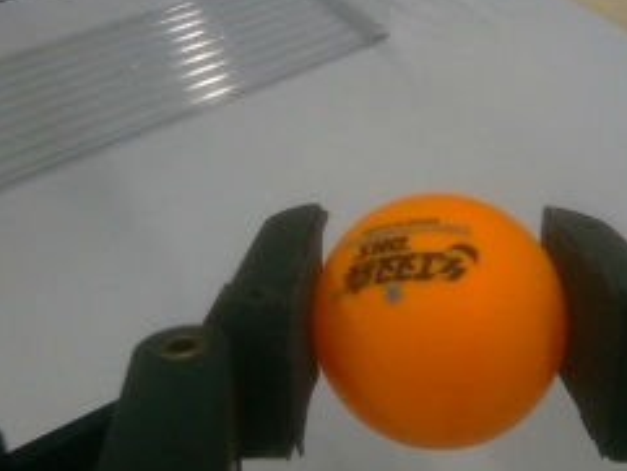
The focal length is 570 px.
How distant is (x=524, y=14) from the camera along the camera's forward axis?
0.980 feet

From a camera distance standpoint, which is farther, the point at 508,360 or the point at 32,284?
the point at 32,284

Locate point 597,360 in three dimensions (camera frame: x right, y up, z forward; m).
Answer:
(0.038, -0.017, 0.073)

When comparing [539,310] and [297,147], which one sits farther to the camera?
[297,147]

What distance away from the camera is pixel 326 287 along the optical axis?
8.2cm

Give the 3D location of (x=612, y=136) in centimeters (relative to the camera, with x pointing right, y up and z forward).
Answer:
(13.2, 4.4, 23.5)

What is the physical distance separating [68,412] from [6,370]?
27 millimetres

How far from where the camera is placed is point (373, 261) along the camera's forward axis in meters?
0.076

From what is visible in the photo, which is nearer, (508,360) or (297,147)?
(508,360)

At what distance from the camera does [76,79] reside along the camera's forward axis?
0.915ft

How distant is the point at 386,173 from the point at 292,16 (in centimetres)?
12.4

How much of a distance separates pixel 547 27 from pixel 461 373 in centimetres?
27.6

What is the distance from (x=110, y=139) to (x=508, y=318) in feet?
0.718

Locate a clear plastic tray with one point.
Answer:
[74, 94]

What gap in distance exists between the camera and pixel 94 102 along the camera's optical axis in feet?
0.877

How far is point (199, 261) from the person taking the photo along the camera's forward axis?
0.689 ft

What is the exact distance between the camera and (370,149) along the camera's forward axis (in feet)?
0.784

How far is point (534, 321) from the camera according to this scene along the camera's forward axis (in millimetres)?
73

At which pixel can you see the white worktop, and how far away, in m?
(558,118), 0.244 m
